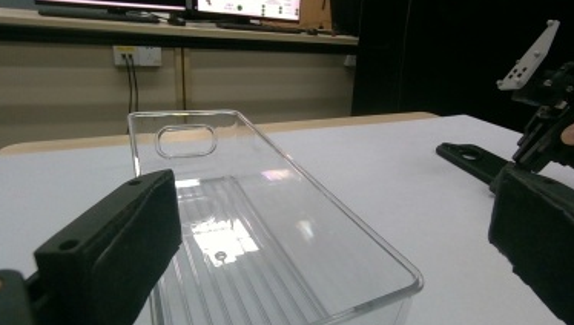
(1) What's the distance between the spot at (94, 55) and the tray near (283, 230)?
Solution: A string stretched from the spot at (94, 55) to the tray near (283, 230) would measure 133.4 centimeters.
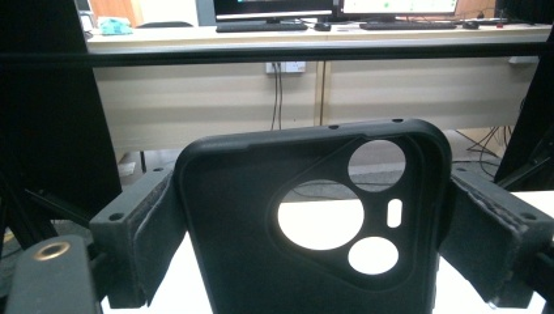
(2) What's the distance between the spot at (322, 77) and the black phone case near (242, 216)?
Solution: A string stretched from the spot at (322, 77) to the black phone case near (242, 216) would measure 129.5 centimeters.
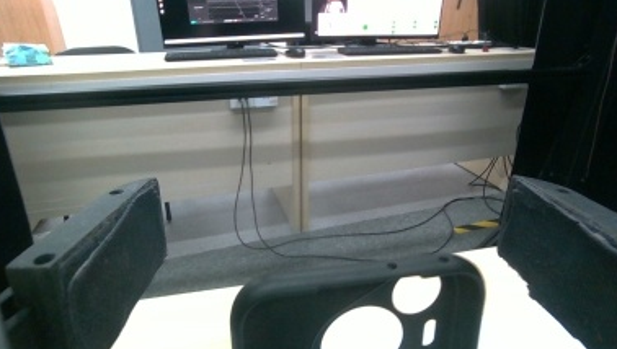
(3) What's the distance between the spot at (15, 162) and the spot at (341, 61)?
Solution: A string stretched from the spot at (15, 162) to the spot at (341, 61) would measure 117.6 centimeters.
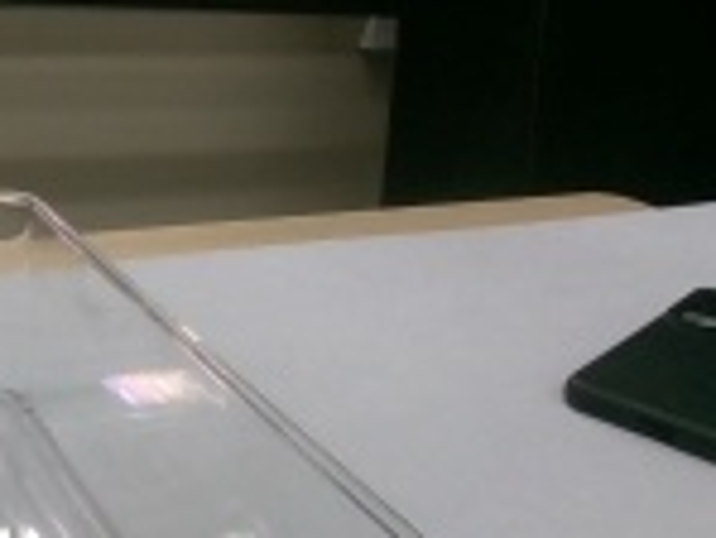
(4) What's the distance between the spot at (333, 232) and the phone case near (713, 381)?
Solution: A string stretched from the spot at (333, 232) to the phone case near (713, 381) would measure 28.0 centimeters.
